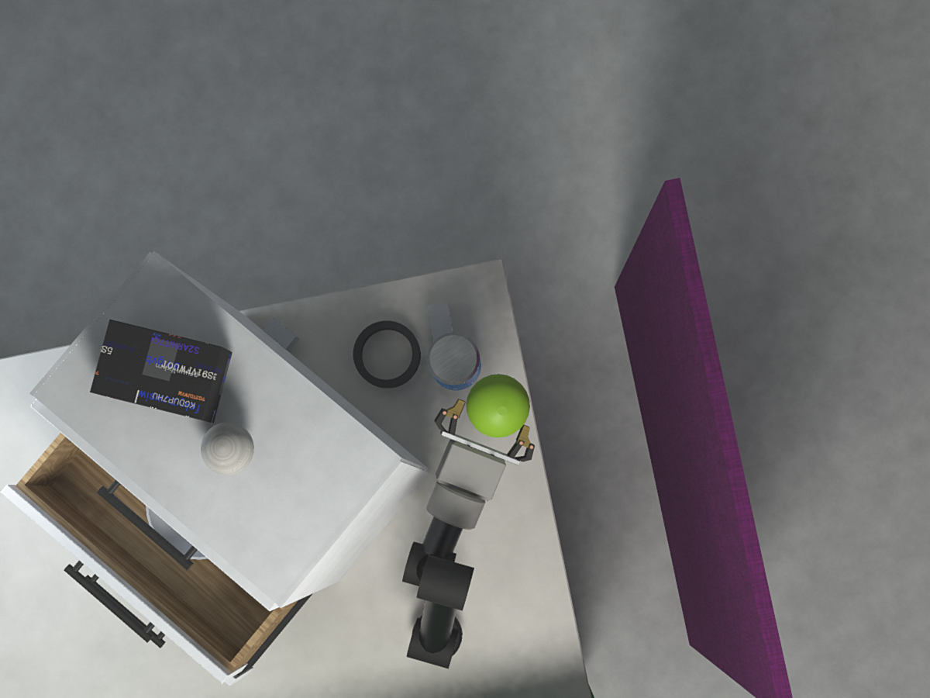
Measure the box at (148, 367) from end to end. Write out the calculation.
Real size ≈ 13.3 cm
Endpoints: (100, 355), (223, 386)
Size in pixels = √((223 − 100)² + (386 − 355)²) = 127 px
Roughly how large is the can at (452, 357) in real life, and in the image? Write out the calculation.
Real size ≈ 8.0 cm
Endpoints: (445, 334), (463, 388)
Size in pixels = √((463 − 445)² + (388 − 334)²) = 57 px
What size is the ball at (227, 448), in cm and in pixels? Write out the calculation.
Real size ≈ 5.5 cm
Endpoints: (227, 422), (227, 474)
Size in pixels = 474 − 422 = 52 px
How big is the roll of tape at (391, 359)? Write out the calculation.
Real size ≈ 9.9 cm
Endpoints: (363, 330), (410, 378)
Size in pixels = √((410 − 363)² + (378 − 330)²) = 67 px
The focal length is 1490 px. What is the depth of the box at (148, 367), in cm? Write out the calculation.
Distance from the camera = focal length × real size ÷ size in pixels = 1490 × 13.3 ÷ 127 = 156.0 cm
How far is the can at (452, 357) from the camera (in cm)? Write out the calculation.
Distance from the camera = focal length × real size ÷ size in pixels = 1490 × 8.0 ÷ 57 = 209.1 cm
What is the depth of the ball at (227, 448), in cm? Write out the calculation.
Distance from the camera = focal length × real size ÷ size in pixels = 1490 × 5.5 ÷ 52 = 157.6 cm
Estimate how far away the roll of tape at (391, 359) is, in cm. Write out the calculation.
Distance from the camera = focal length × real size ÷ size in pixels = 1490 × 9.9 ÷ 67 = 220.2 cm
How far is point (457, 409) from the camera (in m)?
1.94
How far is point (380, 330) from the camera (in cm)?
220.2
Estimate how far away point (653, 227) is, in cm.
211.9
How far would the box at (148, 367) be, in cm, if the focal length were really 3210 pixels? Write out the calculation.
Distance from the camera = focal length × real size ÷ size in pixels = 3210 × 13.3 ÷ 127 = 336.2 cm
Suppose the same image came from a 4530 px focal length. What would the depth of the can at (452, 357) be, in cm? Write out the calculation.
Distance from the camera = focal length × real size ÷ size in pixels = 4530 × 8.0 ÷ 57 = 635.8 cm
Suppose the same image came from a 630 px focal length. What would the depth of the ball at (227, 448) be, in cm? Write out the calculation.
Distance from the camera = focal length × real size ÷ size in pixels = 630 × 5.5 ÷ 52 = 66.6 cm
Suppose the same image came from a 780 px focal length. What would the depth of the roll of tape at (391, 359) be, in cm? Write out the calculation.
Distance from the camera = focal length × real size ÷ size in pixels = 780 × 9.9 ÷ 67 = 115.3 cm
